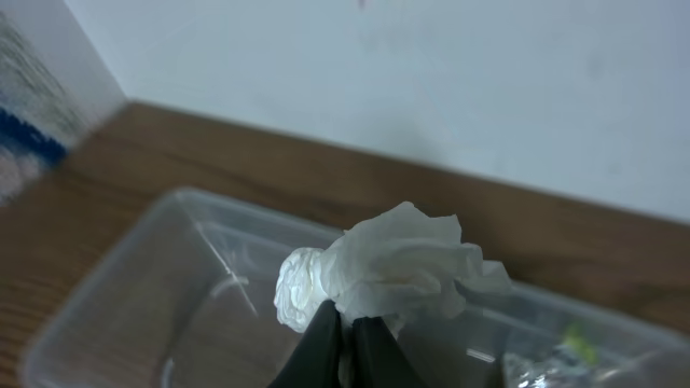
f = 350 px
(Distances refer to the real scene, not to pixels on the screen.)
direct distance pixel x=29, y=263–pixel x=84, y=116 - 20.3 cm.
depth of pixel x=672, y=29 - 22.2 cm.
nearer to lens (pixel x=29, y=263 / pixel x=84, y=116) - Pixel x=29, y=263.
front-most of pixel x=342, y=91, pixel x=495, y=64 - Pixel x=495, y=64.
viewer distance to pixel x=374, y=83 - 33.7 cm.
range pixel x=342, y=91 to pixel x=624, y=132 - 24.8 cm.
camera depth of pixel x=624, y=132 - 27.9 cm.
